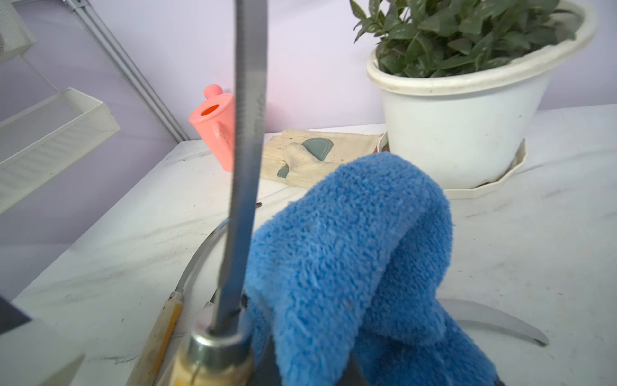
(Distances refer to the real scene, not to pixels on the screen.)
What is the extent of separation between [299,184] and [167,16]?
44.7cm

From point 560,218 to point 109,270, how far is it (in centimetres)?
62.3

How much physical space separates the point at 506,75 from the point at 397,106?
0.08 meters

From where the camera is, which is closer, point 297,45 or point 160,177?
point 297,45

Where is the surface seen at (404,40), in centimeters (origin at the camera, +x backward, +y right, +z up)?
(-19.6, 9.1, 12.5)

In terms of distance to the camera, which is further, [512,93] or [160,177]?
[160,177]

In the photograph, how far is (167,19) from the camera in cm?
46.0

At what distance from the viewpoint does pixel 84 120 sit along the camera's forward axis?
417 mm

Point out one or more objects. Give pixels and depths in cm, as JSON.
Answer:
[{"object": "blue rag", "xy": [350, 250], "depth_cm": 6.3}, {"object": "metal ferrule", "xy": [217, 344], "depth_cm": 5.9}]

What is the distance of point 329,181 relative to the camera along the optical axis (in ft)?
0.24

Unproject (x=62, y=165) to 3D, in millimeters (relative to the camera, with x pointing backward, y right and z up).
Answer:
(-417, -470, 42)

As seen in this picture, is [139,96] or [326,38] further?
[139,96]

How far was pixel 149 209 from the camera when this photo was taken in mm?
479

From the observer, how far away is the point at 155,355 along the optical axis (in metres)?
0.23

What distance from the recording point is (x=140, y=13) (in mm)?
474

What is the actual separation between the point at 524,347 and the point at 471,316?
0.03 metres

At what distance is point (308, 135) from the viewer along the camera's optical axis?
430mm

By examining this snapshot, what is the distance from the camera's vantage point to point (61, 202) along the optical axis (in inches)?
19.89
